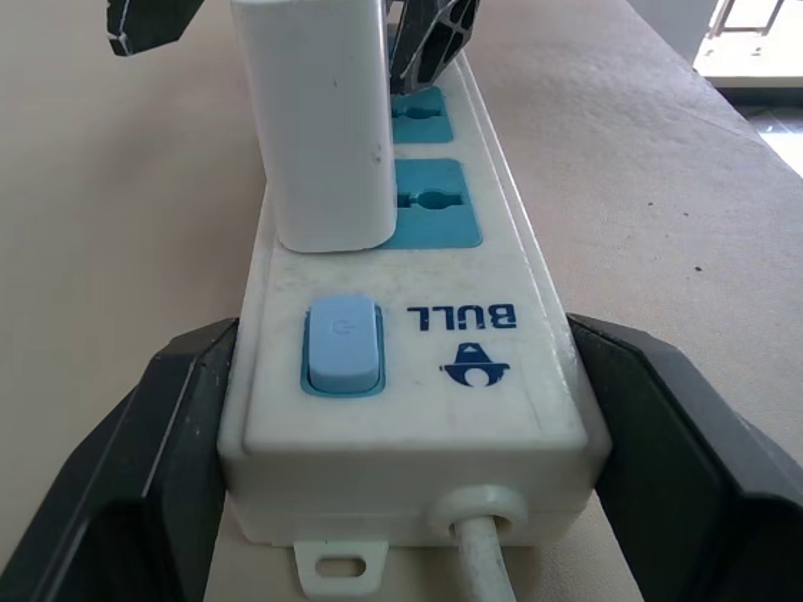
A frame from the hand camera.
To swap the power strip @ 482,426 and the switch @ 341,354, which way should someone at the camera slide the power strip @ 482,426, left or right? Answer: left
If the wrist camera were aimed at the switch @ 341,354, which way should it pan to aim at the power strip @ 482,426, right or left? Answer: right
